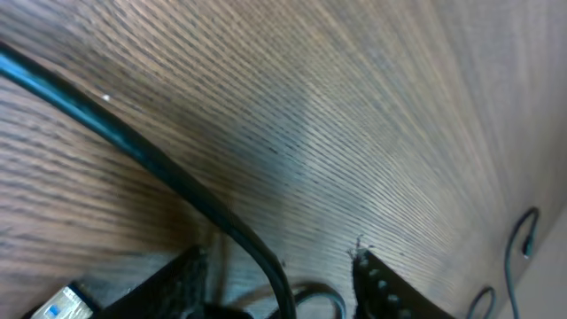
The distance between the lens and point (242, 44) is 86 millimeters.
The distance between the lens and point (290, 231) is 128 millimeters.
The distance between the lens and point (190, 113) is 85 millimeters.
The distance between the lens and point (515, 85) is 224 millimeters.
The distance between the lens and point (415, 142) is 164 millimeters.
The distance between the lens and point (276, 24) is 91 millimeters.
